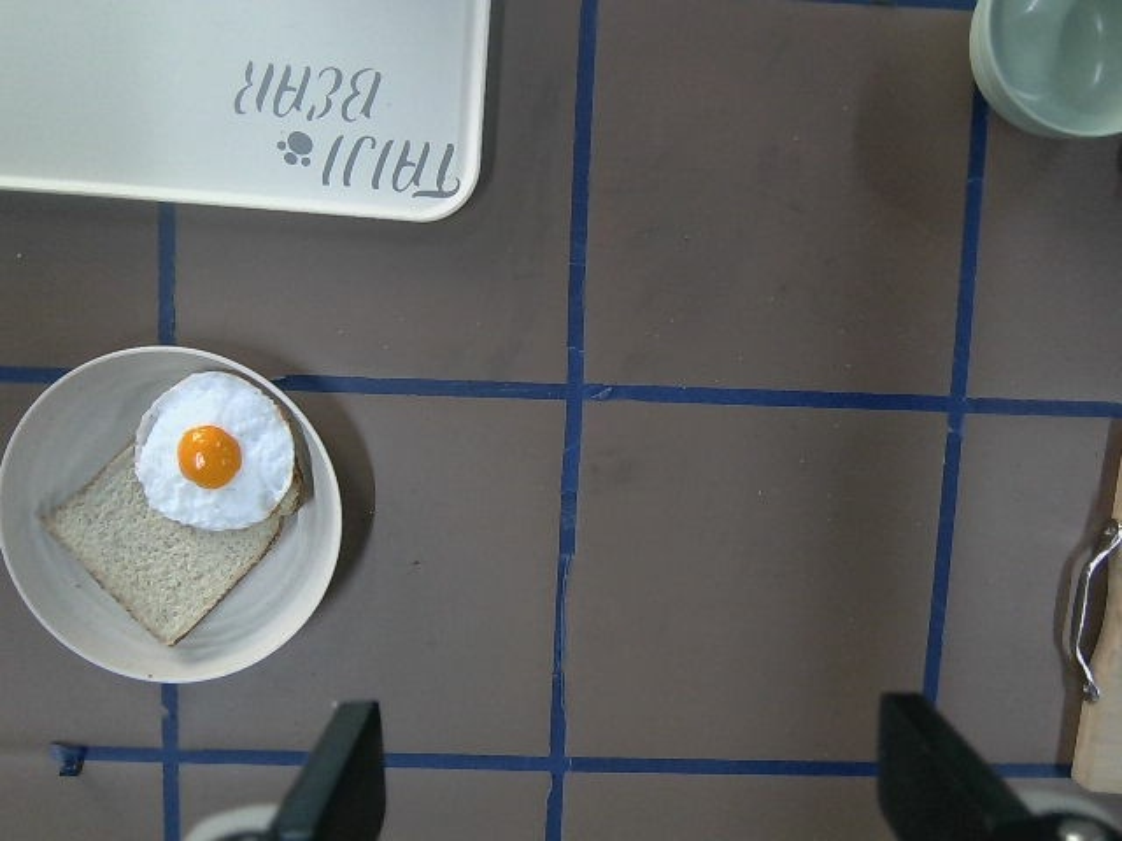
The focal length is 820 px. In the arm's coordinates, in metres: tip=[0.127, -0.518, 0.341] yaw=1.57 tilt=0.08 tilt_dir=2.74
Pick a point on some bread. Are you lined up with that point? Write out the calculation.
Bread: pixel (169, 570)
Spot straight below the gripper: (570, 491)
Offset right in the image ≈ -0.240 m
Offset up in the image ≈ -0.038 m
Image right, in the arm's axes = (cos(yaw), sin(yaw)) = (cos(1.57), sin(1.57)) = (0.001, 1.000)
Image up, in the arm's axes = (-sin(yaw), cos(yaw)) = (-1.000, 0.001)
Move = offset right × image right + offset up × image up = -0.240 × (0.001, 1.000) + (-0.038) × (-1.000, 0.001) = (0.038, -0.240) m
New position = tip + move = (0.127, -0.518) + (0.038, -0.240) = (0.165, -0.758) m
Distance to move = √(0.038² + (-0.240)²) = 0.243 m
Lined up (within 0.02 m)? 0.243 ≥ 0.02, so no
